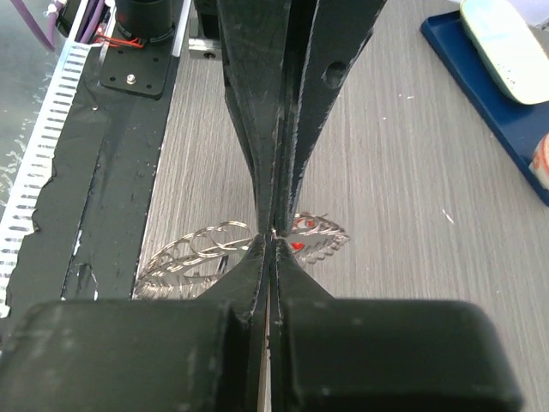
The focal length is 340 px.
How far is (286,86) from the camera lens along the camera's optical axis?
4.64 inches

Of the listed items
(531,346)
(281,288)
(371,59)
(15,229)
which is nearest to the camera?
(281,288)

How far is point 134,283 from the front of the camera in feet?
1.065

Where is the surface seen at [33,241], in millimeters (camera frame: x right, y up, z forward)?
(-227, -34, 311)

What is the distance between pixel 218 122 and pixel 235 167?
6.2cm

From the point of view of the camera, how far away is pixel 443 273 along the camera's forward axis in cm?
41.3

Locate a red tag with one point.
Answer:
[298, 245]

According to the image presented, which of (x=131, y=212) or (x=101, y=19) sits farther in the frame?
(x=101, y=19)

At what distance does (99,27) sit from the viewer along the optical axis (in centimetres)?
40.8

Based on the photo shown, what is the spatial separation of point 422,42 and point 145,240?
52.1 centimetres

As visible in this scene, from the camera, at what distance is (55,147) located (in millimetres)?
344

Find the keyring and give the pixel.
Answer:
(202, 253)

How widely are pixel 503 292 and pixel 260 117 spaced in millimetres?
448

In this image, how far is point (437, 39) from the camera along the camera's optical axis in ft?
1.755

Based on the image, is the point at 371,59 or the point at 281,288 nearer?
the point at 281,288

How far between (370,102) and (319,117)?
1.263 ft

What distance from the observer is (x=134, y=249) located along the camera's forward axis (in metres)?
0.333

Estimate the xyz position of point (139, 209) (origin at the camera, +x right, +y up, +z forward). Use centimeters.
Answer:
(-14.1, -0.4, 34.7)

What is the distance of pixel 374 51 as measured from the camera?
50.9cm
